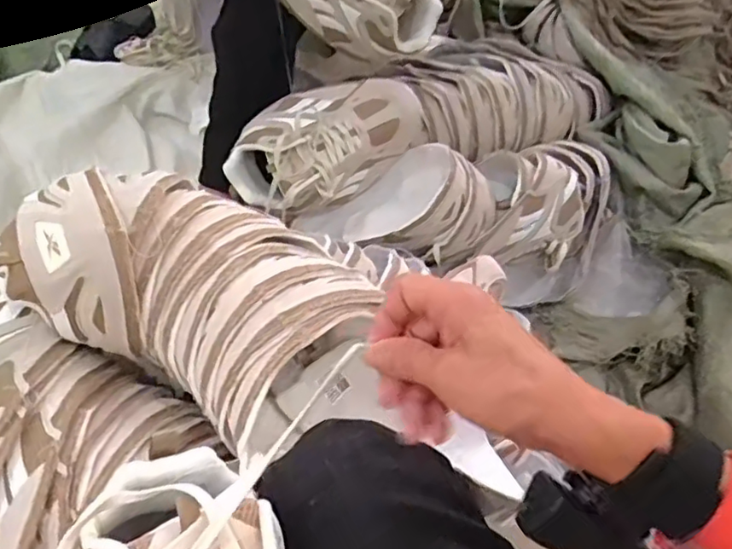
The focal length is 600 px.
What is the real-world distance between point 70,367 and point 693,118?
1024 mm

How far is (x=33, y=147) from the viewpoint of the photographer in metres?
1.018

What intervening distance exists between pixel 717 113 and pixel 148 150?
1039mm

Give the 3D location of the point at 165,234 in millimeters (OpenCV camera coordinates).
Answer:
(-158, -31, 471)

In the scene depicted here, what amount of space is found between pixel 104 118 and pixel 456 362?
3.177 ft

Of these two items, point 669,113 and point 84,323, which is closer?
point 84,323

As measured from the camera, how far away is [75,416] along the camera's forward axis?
43.3cm

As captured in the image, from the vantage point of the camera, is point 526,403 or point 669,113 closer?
point 526,403

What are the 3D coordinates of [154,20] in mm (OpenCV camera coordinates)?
(-441, -532, 1252)

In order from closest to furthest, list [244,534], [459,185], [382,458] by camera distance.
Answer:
[244,534] → [382,458] → [459,185]

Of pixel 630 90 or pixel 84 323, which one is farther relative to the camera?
pixel 630 90

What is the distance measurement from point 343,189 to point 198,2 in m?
0.519

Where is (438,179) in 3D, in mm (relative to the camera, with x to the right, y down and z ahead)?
(110, -145, 913)

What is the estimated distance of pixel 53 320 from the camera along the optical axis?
44.1 cm

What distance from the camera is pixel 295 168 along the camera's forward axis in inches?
33.03

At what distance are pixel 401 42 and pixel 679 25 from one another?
586mm

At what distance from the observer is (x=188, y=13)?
111.5 cm

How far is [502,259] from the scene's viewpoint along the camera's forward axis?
90.7 cm

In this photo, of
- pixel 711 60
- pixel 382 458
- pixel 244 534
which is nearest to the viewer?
pixel 244 534

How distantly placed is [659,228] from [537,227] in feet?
0.635

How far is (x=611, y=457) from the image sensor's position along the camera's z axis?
0.875ft

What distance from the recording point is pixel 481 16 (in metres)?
1.068

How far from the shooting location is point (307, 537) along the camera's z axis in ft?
1.097
